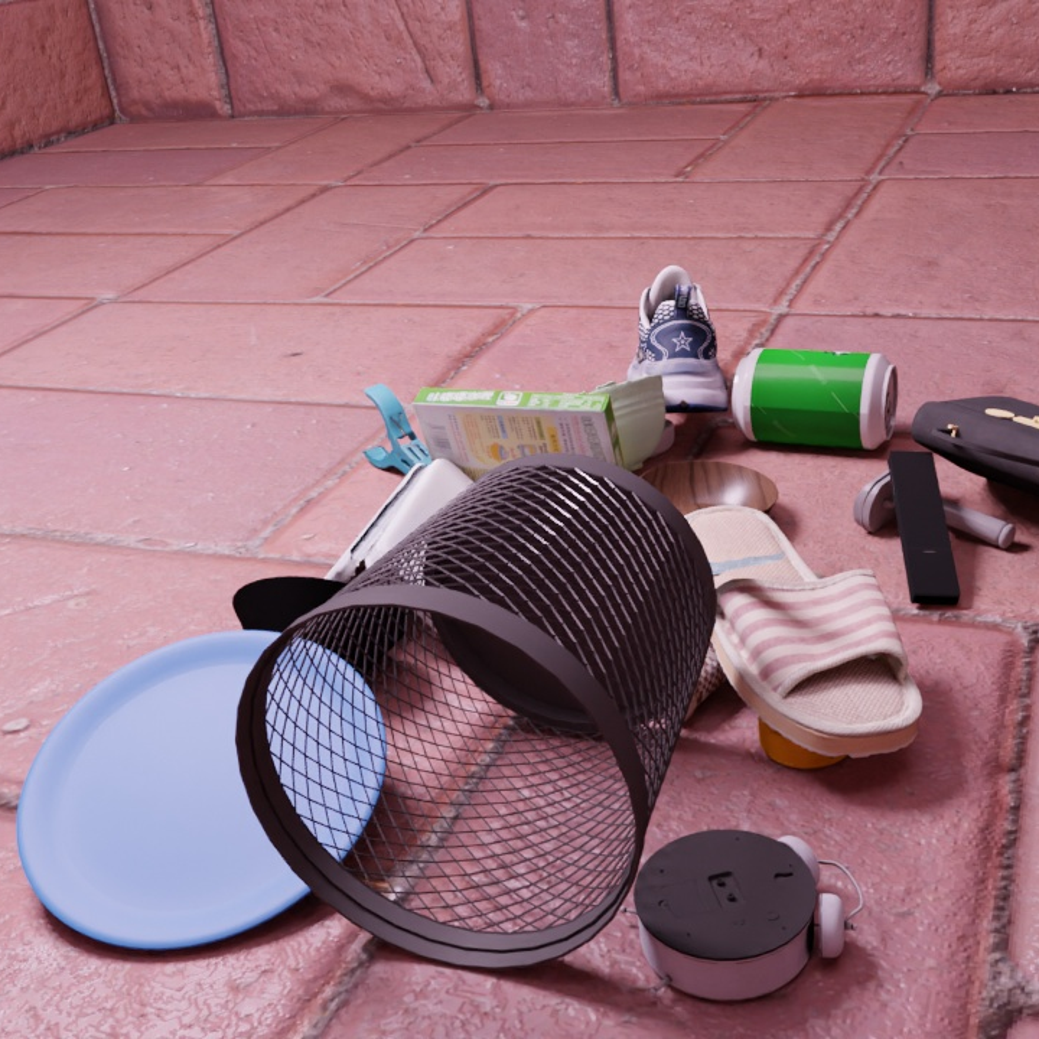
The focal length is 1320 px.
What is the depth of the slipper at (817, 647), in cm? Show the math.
Edge pixels: (750, 507), (839, 758)
True span across the line of sight ≈ 17.6 cm
Apparent span = sqrt((839 - 750)^2 + (758 - 507)^2) = 266 px
Distance = focal length * true span / apparent span = 1320 * 17.6 / 266 = 87.3 cm
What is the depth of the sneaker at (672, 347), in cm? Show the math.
Edge pixels: (670, 265), (701, 411)
True span across the line of sight ≈ 14.9 cm
Apparent span = sqrt((701 - 670)^2 + (411 - 265)^2) = 149 px
Distance = focal length * true span / apparent span = 1320 * 14.9 / 149 = 132.0 cm
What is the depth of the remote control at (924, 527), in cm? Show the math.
Edge pixels: (908, 450), (937, 605)
True span across the line of sight ≈ 12.0 cm
Apparent span = sqrt((937 - 908)^2 + (605 - 450)^2) = 158 px
Distance = focal length * true span / apparent span = 1320 * 12.0 / 158 = 100.3 cm
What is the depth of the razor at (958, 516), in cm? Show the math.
Edge pixels: (853, 505), (1014, 525)
True span across the line of sight ≈ 13.0 cm
Apparent span = sqrt((1014 - 853)^2 + (525 - 505)^2) = 162 px
Distance = focal length * true span / apparent span = 1320 * 13.0 / 162 = 105.9 cm
